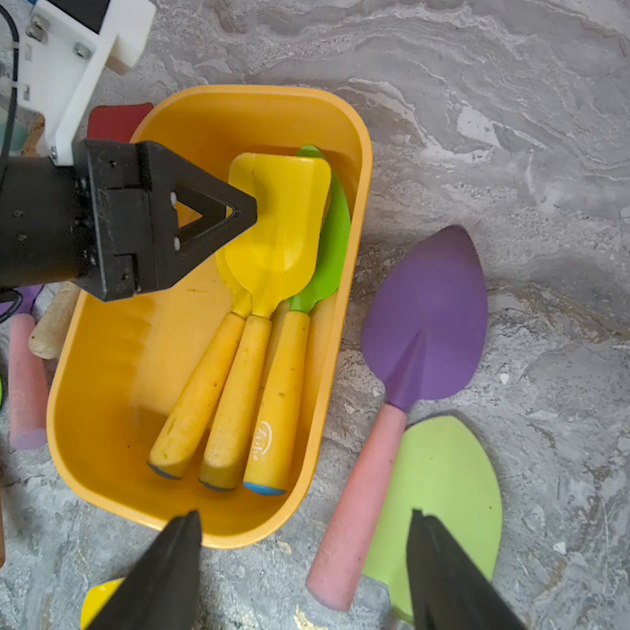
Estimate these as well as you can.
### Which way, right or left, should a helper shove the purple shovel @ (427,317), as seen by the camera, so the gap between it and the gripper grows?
Right.

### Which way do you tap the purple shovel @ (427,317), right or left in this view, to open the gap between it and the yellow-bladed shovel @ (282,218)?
Right.

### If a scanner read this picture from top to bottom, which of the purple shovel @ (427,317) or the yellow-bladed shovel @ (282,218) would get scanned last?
The purple shovel.

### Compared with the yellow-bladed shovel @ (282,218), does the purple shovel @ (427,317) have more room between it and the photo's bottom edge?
No.

